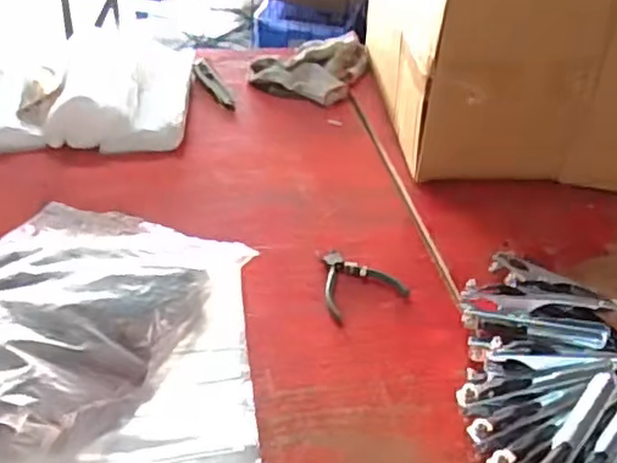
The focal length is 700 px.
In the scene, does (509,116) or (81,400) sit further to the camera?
(509,116)

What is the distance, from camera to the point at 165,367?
691 millimetres

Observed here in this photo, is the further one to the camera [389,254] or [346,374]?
[389,254]

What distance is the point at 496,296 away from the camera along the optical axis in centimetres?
75.6

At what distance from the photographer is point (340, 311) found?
2.465ft

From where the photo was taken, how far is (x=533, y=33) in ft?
2.79

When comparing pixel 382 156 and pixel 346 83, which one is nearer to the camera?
pixel 382 156

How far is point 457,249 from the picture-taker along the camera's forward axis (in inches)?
32.84

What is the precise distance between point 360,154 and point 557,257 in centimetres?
31.2

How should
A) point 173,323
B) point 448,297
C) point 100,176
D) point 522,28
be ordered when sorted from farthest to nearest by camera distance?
point 100,176, point 522,28, point 448,297, point 173,323

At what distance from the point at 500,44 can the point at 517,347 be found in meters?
0.39

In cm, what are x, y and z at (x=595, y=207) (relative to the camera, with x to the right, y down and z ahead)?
(36.8, -3.0, 90.8)

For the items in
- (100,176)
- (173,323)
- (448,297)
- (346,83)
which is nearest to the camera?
(173,323)

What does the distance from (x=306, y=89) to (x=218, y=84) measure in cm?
14.1

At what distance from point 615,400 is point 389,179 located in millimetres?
443

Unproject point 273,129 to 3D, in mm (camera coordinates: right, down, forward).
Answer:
(-53, -154, 1060)

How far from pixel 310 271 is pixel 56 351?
29.6 centimetres

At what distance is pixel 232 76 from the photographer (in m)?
1.18

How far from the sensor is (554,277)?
0.78m

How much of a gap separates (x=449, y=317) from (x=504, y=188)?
275mm

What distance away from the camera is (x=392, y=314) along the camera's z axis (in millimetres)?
750

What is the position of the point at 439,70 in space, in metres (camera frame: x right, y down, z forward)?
(0.158, -0.195, 0.853)

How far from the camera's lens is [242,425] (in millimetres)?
629
